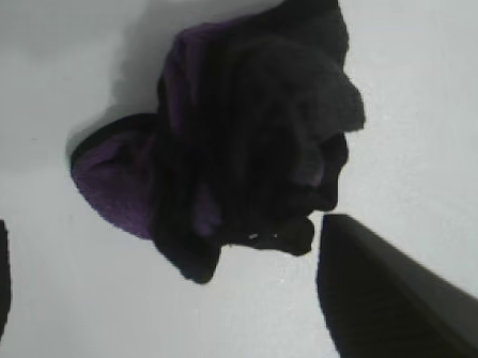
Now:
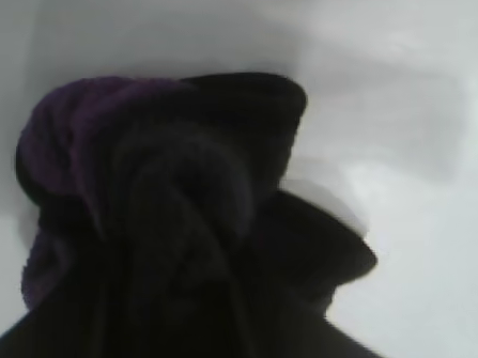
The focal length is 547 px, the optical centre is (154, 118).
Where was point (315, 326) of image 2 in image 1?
on the gripper
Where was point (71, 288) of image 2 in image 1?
on the gripper
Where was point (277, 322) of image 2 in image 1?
on the gripper
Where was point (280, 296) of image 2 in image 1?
on the gripper
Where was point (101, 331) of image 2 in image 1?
on the gripper
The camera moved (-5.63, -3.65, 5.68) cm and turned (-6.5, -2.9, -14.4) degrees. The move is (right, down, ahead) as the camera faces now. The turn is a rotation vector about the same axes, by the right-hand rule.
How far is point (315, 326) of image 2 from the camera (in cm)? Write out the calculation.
Match in image 1: it moves with the camera, so can't triangulate
Depth by eye: about 7.7 cm
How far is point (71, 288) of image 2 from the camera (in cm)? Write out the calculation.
Match in image 1: it moves with the camera, so can't triangulate
Depth by eye: about 8.8 cm
